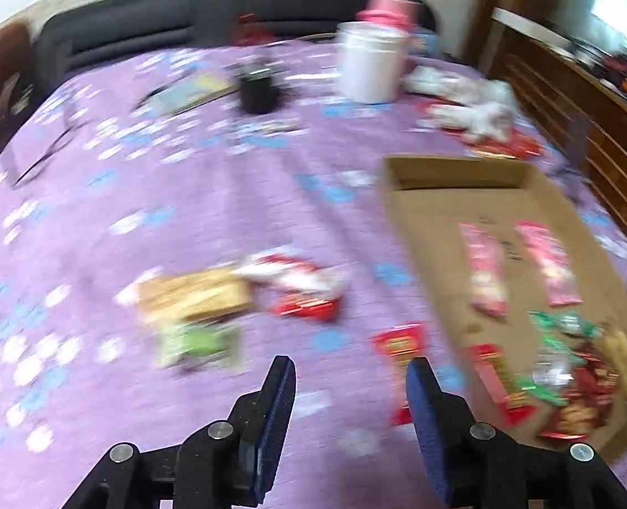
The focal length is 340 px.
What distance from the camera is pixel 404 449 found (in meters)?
0.18

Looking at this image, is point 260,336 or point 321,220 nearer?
point 260,336

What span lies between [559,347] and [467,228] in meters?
0.13

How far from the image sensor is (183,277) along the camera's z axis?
229mm

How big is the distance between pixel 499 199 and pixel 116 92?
59.0cm

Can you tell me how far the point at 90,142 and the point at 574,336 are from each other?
583mm

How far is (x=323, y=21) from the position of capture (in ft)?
3.93

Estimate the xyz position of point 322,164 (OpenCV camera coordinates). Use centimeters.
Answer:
(0.8, -9.1, 33.8)

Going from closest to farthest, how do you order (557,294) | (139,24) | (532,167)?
(557,294) < (532,167) < (139,24)

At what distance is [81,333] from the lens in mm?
210

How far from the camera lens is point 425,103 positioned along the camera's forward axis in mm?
455

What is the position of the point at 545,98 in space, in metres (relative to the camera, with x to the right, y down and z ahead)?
(0.770, -0.555, 0.877)

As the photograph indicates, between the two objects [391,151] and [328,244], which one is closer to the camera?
[328,244]

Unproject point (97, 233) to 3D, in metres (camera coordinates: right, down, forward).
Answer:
(-0.201, -0.022, 0.270)

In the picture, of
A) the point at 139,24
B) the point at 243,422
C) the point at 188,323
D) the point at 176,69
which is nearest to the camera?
the point at 243,422

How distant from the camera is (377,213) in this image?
30.3 centimetres

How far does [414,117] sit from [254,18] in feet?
3.22

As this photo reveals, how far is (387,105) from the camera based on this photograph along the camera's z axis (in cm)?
44.2

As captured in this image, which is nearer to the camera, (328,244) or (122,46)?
(328,244)

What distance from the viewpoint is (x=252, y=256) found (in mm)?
264

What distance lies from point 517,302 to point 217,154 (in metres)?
0.32

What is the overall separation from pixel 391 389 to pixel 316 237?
0.436 feet

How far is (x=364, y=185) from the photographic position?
12.80 inches
